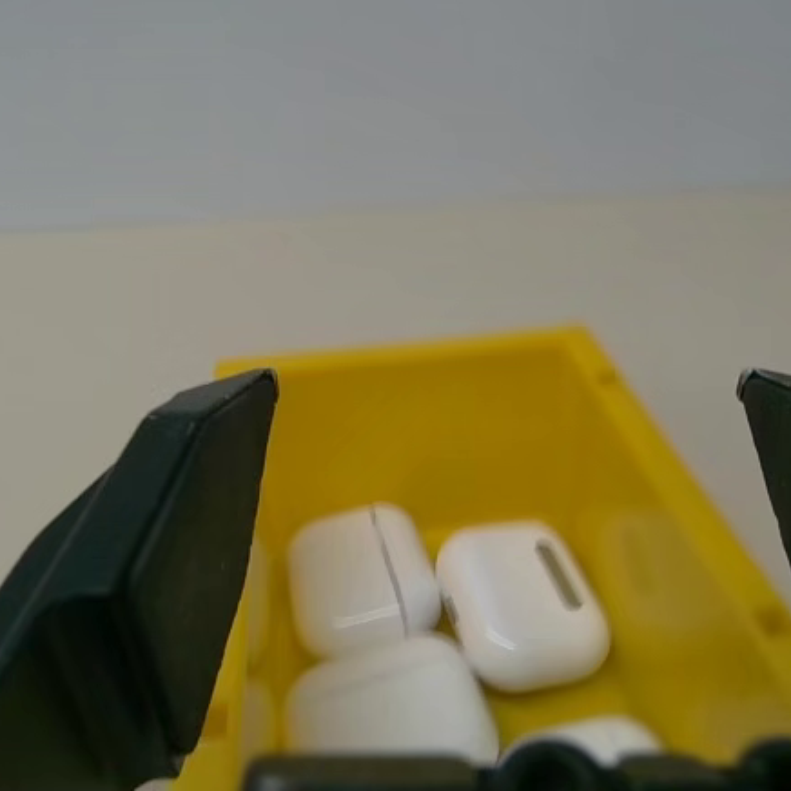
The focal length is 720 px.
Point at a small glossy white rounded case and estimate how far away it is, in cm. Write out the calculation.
Location: (527, 619)
Opposite edges: (489, 526), (555, 685)
Span in the image = √((555 - 489)² + (685 - 526)²) = 172 px
True span ≈ 5.0 cm
Depth = focal length · true span / span in the image = 720 · 5.0 / 172 = 20.9 cm
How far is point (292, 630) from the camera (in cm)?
20.3
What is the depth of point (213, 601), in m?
0.075
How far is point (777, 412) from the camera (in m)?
0.092
